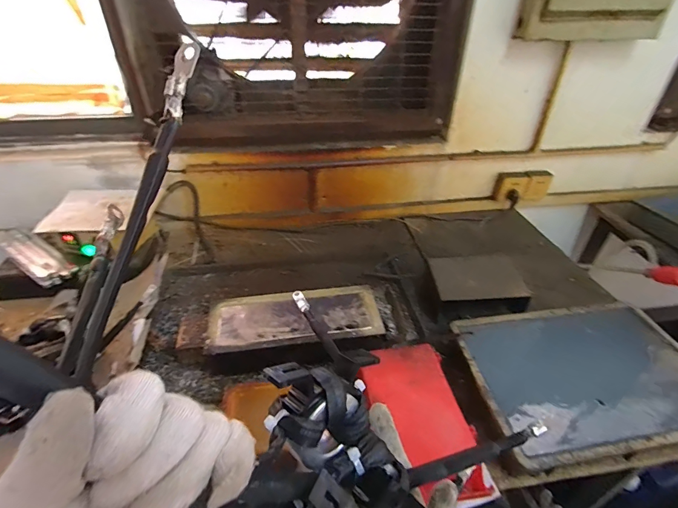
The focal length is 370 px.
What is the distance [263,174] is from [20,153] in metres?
0.704

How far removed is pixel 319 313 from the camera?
0.781m

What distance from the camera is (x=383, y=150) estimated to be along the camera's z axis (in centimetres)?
116.4

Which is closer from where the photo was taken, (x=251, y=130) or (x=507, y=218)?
(x=251, y=130)

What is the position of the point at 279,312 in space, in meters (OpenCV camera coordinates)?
(-0.126, 0.125, 0.791)

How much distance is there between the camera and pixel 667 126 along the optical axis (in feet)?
4.335

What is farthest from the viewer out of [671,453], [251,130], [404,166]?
[404,166]

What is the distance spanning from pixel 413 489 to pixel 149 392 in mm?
291

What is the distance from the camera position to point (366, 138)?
3.711 ft

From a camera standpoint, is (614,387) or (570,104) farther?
(570,104)

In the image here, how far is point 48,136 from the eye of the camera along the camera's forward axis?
108.8cm

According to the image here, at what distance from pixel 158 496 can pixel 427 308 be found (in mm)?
804

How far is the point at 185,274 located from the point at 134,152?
376mm

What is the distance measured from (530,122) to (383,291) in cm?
76.2

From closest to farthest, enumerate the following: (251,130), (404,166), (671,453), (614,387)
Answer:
(671,453)
(614,387)
(251,130)
(404,166)

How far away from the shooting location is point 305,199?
121.8 centimetres

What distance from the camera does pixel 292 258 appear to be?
1.072 metres

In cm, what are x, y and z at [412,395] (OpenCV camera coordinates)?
(11.8, 22.7, 60.0)

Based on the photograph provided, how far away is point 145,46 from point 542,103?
3.665ft

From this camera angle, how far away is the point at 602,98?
1.128m

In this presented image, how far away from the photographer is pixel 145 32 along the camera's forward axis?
929 millimetres

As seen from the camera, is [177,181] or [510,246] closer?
[177,181]

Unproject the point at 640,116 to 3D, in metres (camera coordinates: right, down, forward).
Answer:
(0.965, -0.440, 1.197)
